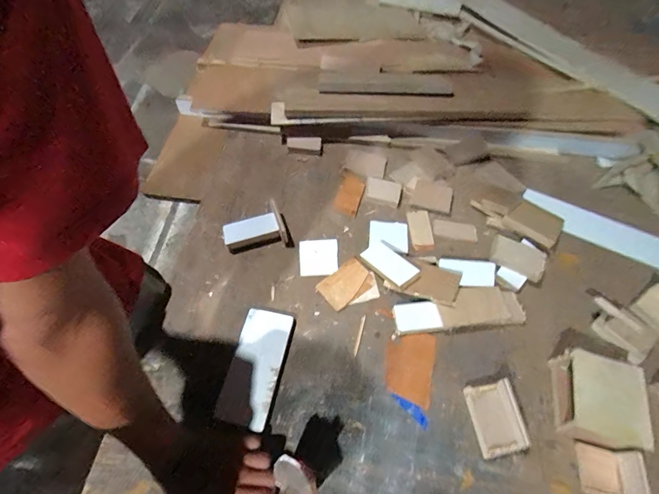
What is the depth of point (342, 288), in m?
0.63
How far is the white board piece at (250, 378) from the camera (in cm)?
53.9
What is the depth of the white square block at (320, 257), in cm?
66.1
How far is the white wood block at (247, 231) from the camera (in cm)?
64.4
